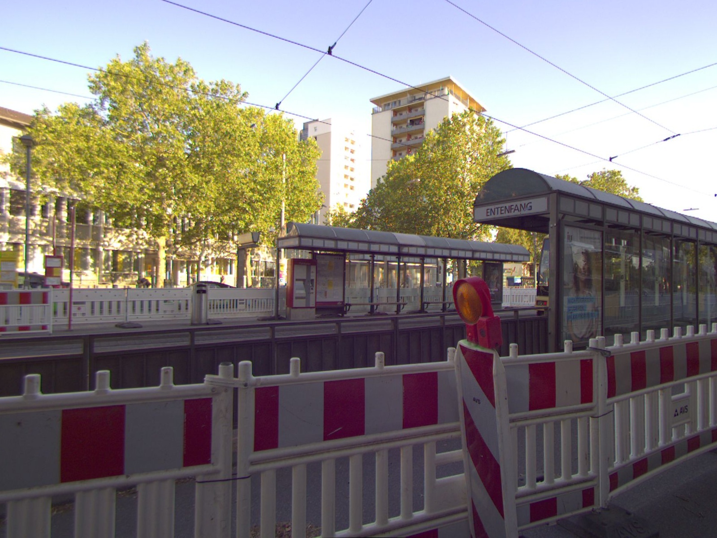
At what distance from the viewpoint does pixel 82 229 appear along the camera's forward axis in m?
37.2

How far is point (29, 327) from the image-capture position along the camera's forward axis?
9.90 meters

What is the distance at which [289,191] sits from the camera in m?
39.6

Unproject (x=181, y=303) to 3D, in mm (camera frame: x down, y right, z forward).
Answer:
(1006, -5277, 13441)

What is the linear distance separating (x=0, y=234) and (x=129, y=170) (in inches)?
383

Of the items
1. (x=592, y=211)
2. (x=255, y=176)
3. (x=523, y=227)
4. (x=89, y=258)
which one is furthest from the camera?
(x=89, y=258)

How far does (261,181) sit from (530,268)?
85.6 feet

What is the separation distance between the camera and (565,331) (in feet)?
21.6

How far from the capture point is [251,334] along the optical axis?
456 inches

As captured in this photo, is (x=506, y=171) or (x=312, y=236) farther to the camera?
(x=312, y=236)

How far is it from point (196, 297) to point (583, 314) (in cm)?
1006

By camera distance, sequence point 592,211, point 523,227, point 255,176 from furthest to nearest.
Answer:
point 255,176, point 523,227, point 592,211

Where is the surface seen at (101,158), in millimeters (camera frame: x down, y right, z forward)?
(-6423, -15422, 27275)

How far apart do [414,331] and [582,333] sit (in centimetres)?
593

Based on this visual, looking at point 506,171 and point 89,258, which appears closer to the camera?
point 506,171

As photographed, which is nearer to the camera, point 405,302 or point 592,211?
point 592,211

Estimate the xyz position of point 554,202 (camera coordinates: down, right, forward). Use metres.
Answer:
(-0.95, 2.91, 6.45)

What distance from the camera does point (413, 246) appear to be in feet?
53.2

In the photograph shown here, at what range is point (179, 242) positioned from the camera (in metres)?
36.5

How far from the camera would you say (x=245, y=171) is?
35800mm

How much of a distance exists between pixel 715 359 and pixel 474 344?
248cm

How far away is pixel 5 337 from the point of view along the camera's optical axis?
120 inches

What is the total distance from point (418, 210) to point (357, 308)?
3308cm
